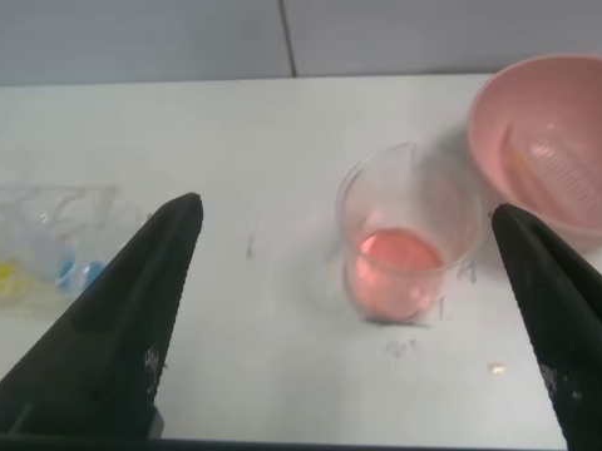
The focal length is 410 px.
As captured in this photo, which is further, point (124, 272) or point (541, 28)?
point (541, 28)

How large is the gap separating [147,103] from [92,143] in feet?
0.228

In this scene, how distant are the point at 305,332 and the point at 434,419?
104mm

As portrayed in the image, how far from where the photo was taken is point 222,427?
0.909 ft

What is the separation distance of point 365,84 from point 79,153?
297 millimetres

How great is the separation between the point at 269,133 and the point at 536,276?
327 millimetres

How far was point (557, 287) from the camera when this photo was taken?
86 mm

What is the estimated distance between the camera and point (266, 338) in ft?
0.989

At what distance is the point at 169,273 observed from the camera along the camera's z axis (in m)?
0.096

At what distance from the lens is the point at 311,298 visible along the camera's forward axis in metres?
0.310

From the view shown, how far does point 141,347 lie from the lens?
0.082 metres

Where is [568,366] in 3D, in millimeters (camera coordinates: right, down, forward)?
(55, 29, 82)

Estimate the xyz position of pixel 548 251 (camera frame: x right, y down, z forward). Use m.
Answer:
(0.059, 0.006, 0.095)

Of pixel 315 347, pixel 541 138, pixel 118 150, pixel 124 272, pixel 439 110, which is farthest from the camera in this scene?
pixel 118 150

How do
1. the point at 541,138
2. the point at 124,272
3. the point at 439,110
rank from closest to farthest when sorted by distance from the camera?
the point at 124,272
the point at 541,138
the point at 439,110

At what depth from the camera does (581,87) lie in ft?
0.990

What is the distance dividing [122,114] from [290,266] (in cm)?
25.7

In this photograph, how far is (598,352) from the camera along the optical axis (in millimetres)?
73

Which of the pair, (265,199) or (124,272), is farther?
(265,199)

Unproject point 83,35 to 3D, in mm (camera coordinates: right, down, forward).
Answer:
(-212, -185, 401)

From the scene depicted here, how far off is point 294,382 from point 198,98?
0.982ft

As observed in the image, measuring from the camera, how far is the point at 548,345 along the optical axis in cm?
8.9

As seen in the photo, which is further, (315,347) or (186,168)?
(186,168)
